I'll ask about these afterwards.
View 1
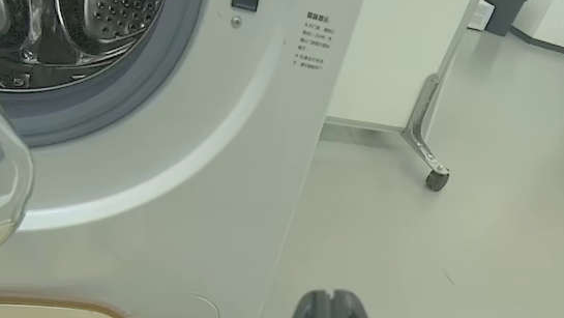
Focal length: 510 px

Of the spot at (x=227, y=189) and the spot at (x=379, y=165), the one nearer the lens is the spot at (x=227, y=189).
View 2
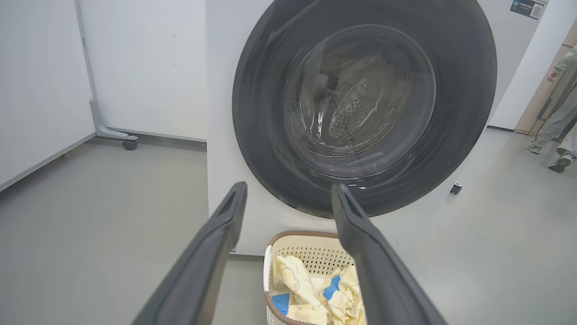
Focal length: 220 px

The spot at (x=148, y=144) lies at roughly 113.8cm from the camera.
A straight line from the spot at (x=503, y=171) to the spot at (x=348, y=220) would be 210.4cm long.
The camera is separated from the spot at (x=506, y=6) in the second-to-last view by 327.3cm.
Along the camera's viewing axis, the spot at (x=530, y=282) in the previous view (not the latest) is 101.7cm out.
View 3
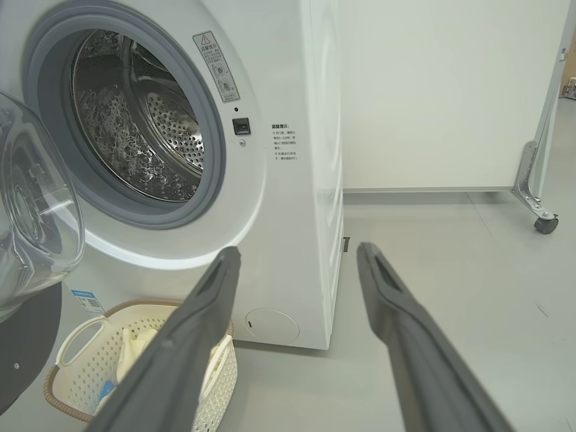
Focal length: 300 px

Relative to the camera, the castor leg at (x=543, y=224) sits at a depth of 81.9cm.
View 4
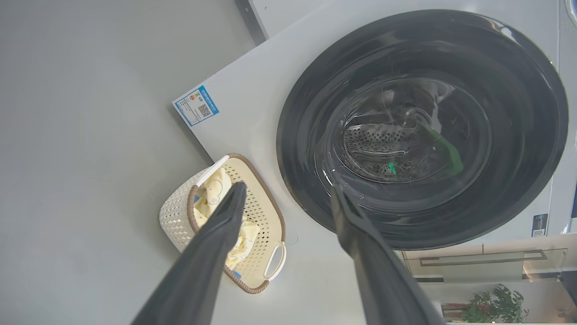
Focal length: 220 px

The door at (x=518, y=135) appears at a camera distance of 34.0cm.
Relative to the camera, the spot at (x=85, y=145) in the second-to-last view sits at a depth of 52.3cm.
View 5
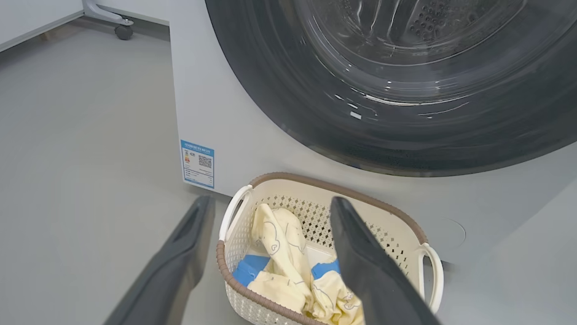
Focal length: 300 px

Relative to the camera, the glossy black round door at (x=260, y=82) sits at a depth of 39.0cm.
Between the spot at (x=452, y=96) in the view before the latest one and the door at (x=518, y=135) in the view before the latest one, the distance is 11.7cm.
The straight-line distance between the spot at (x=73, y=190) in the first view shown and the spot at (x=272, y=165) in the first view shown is 18.5cm.
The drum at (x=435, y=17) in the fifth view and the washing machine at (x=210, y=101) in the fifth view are 31.7cm apart.
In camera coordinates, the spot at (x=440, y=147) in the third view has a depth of 93.2cm.
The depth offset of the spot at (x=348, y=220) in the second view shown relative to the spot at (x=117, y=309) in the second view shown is -38.5cm.
